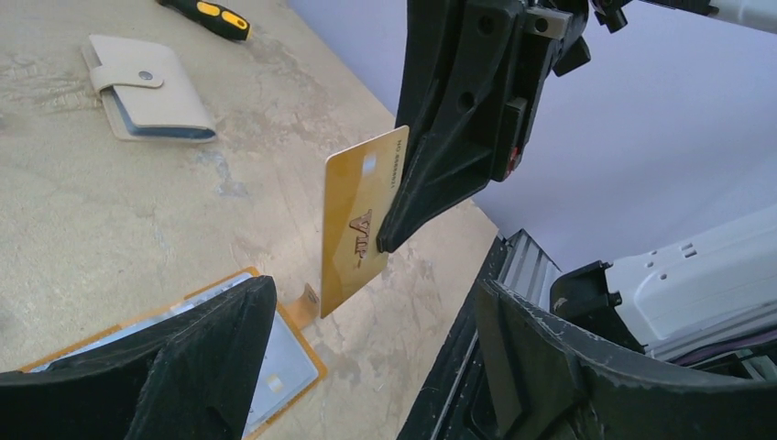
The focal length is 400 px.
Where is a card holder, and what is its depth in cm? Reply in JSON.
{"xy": [155, 109], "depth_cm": 31.9}
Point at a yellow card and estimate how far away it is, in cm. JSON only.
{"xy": [363, 179], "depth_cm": 15.8}
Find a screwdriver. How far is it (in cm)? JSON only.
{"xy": [222, 22], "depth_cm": 45.6}
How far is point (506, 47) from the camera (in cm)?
16.8
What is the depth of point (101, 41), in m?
0.329
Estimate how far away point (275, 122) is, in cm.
44.4
